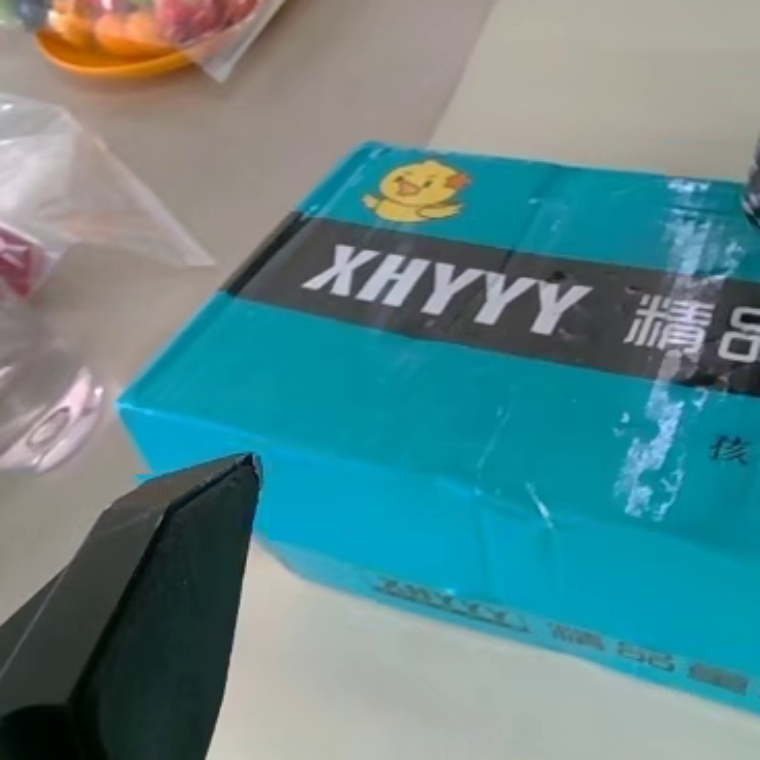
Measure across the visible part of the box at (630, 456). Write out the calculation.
True span: about 13.3 cm
Edges: (609, 663), (659, 177)
Apparent span = sqrt((659 - 609)^2 + (663 - 177)^2) = 489 px
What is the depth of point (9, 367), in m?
0.296
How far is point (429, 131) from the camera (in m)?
0.387
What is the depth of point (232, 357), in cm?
20.9
